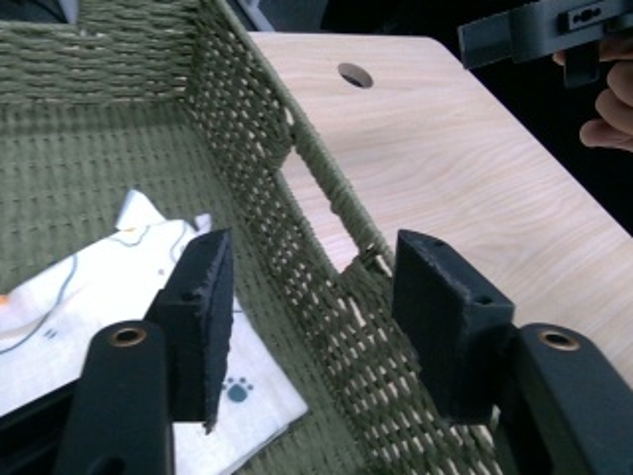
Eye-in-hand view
Question: distance camera the spot at x=52, y=272
Measure in millimeters.
Answer: 226

Question: Using depth, how far is the spot at x=418, y=92 from the spot at x=216, y=196? Measure in millimeters.
Answer: 368

Question: Do you think the spot at x=418, y=92 or the spot at x=349, y=287 is closer to the camera?
Answer: spot at x=349, y=287

